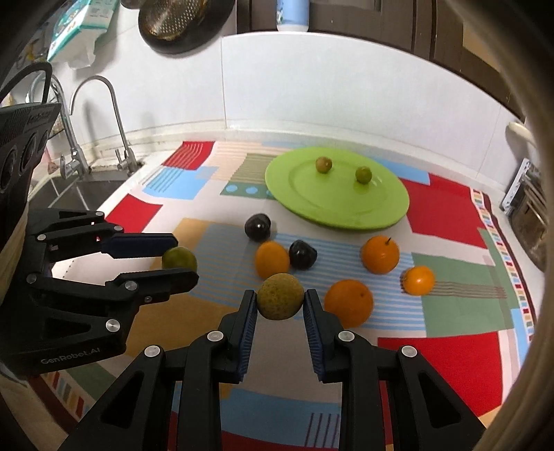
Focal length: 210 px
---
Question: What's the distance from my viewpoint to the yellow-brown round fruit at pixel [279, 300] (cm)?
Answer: 10.3 cm

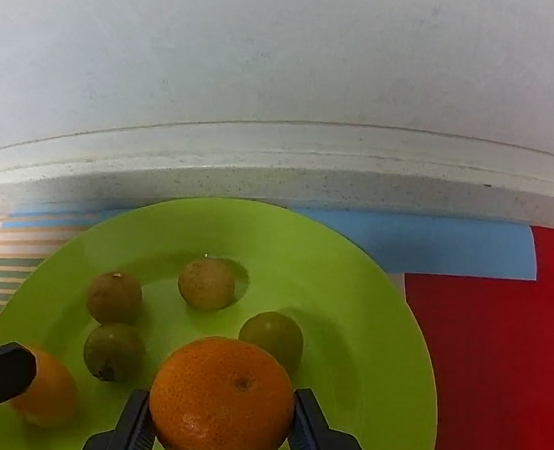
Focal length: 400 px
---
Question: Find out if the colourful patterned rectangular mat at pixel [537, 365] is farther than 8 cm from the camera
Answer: yes

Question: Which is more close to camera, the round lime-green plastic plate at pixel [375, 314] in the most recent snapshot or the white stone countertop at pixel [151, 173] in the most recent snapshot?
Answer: the round lime-green plastic plate

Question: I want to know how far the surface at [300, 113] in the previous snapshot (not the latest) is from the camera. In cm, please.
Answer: 35.0 cm

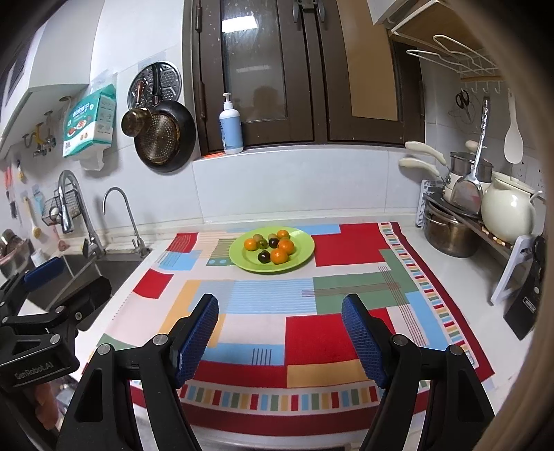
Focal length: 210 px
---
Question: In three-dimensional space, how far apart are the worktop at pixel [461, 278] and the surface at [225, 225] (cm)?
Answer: 68.2 cm

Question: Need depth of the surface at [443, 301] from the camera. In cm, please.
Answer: 32.7 cm

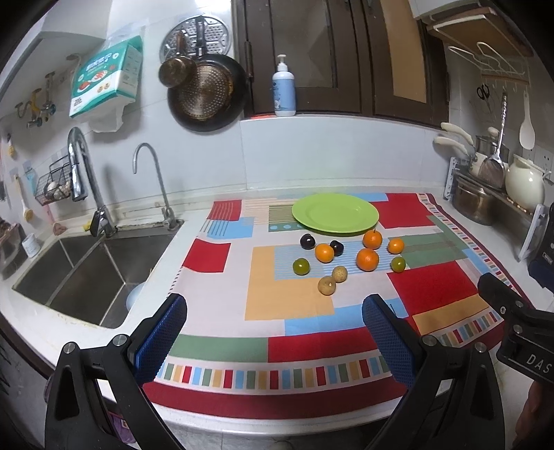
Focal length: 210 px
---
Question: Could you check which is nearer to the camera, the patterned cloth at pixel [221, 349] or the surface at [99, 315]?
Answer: the patterned cloth at pixel [221, 349]

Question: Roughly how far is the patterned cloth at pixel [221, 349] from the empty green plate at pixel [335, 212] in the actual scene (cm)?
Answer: 42.0 cm

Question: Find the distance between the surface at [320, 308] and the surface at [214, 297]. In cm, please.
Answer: 16.3 cm

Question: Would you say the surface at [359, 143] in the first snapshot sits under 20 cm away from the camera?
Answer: no

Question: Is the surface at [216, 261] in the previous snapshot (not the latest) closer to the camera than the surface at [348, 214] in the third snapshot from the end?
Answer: no

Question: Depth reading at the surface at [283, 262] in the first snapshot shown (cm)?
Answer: 18.5 cm

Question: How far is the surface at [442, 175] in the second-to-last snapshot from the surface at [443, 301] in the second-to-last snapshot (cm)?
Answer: 39.4 cm

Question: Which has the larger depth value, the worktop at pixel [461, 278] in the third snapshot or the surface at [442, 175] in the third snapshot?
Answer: the surface at [442, 175] in the third snapshot

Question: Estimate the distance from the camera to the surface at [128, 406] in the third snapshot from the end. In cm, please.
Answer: 9.6 cm

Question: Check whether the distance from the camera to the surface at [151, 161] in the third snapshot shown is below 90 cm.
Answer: yes

